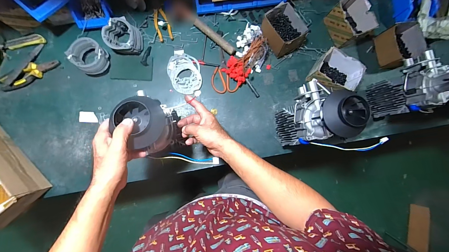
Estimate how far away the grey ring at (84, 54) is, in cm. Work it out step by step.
Endpoints: (72, 43), (106, 70)
Real size ≈ 15.1 cm
Apparent size = √((106 − 72)² + (70 − 43)²) = 43 px
Focal length ≈ 200 px
Depth = focal length × real size / apparent size = 200 × 15.1 / 43 = 70.2 cm
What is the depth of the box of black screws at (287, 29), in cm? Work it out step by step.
Endpoints: (271, 9), (296, 49)
Real size ≈ 17.1 cm
Apparent size = √((296 − 271)² + (49 − 9)²) = 47 px
Depth = focal length × real size / apparent size = 200 × 17.1 / 47 = 72.8 cm
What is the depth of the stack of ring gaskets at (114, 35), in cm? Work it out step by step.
Endpoints: (101, 36), (142, 36)
Real size ≈ 14.4 cm
Apparent size = 142 − 101 = 41 px
Depth = focal length × real size / apparent size = 200 × 14.4 / 41 = 70.2 cm
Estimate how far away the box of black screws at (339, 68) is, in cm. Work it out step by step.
Endpoints: (315, 62), (358, 85)
Real size ≈ 17.4 cm
Apparent size = √((358 − 315)² + (85 − 62)²) = 49 px
Depth = focal length × real size / apparent size = 200 × 17.4 / 49 = 71.0 cm
